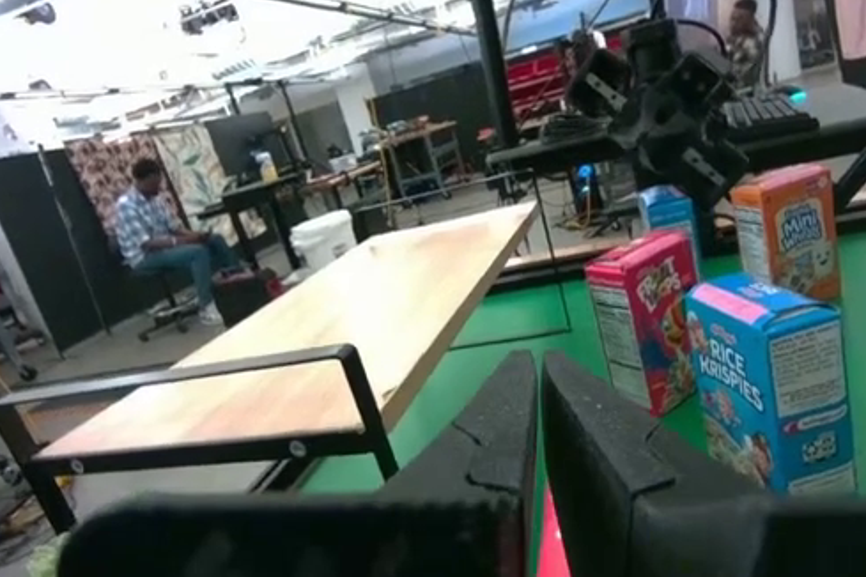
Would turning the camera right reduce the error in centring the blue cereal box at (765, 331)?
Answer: Yes
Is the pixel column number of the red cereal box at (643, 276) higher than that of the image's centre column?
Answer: Yes
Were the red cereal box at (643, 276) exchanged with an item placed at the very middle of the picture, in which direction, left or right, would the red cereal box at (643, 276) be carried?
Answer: Left
